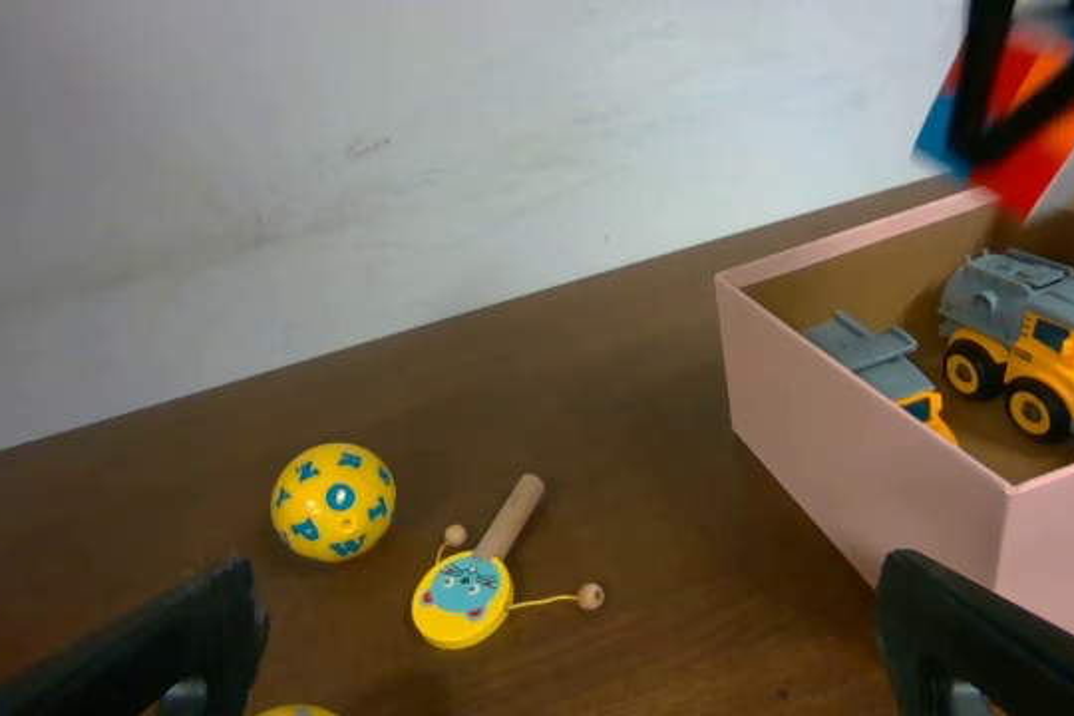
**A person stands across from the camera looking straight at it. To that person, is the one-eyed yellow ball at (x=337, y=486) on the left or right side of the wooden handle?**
right

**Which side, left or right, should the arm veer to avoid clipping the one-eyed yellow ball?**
right

